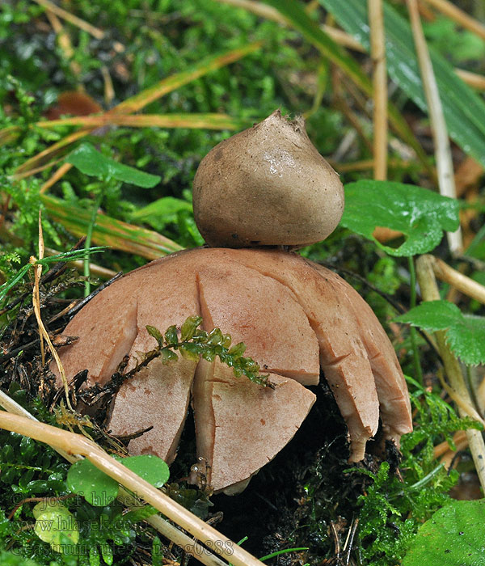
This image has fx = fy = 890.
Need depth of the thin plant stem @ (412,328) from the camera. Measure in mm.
146 mm

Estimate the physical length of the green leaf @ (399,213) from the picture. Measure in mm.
19 mm

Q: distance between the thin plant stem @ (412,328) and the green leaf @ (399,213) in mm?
19 mm

